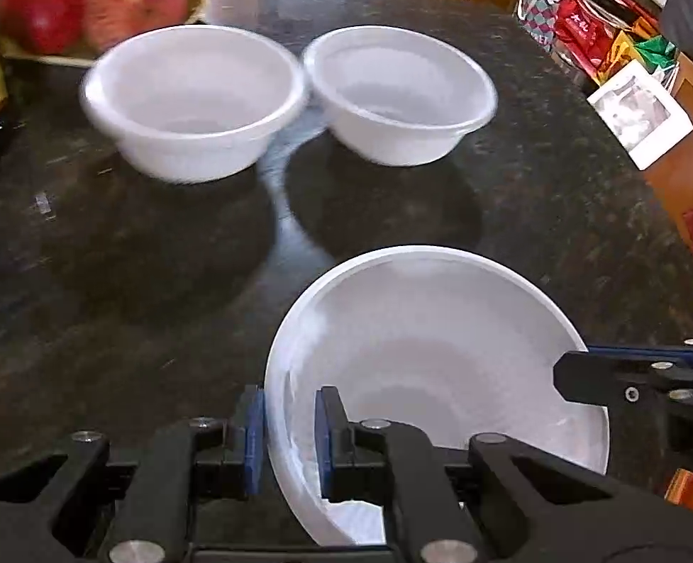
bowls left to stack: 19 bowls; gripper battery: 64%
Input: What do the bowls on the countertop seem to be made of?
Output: Plastic
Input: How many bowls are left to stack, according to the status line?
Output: 19 bowls
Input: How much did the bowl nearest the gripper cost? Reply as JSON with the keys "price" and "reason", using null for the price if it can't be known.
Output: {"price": null, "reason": "The photo doesn't show what the bowl cost."}
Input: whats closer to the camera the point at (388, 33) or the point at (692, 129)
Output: the point at (388, 33)
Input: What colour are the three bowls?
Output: White
